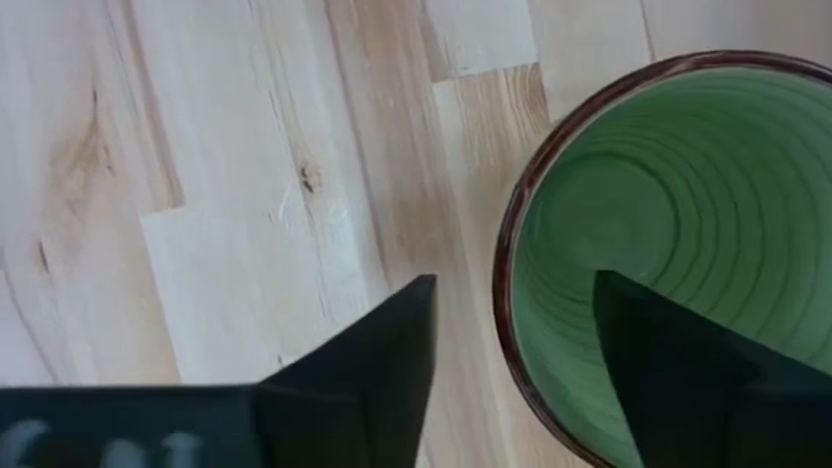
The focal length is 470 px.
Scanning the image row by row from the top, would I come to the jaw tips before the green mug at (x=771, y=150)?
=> Nope.
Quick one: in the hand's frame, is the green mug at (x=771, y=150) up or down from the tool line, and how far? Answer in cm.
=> 3.1cm up.
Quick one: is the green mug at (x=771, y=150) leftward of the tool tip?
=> Nope.
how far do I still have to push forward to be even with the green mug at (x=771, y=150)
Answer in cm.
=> Around 1.3cm.
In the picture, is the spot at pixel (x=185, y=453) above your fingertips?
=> Nope.
